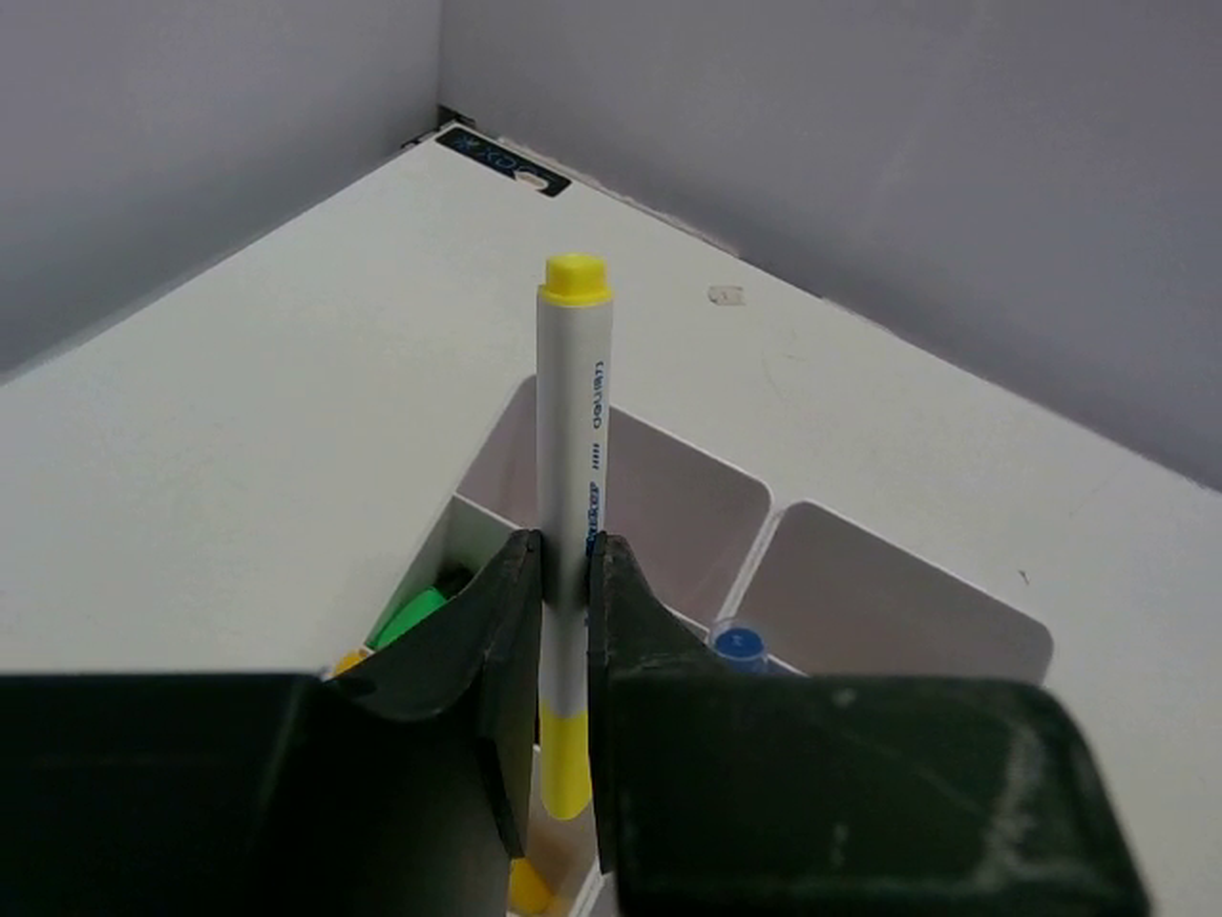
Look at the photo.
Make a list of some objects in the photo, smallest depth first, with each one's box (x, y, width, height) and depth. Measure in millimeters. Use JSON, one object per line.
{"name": "blue capped marker", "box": [710, 621, 59, 53], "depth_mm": 213}
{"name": "black label strip", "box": [435, 126, 136, 71], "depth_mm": 597}

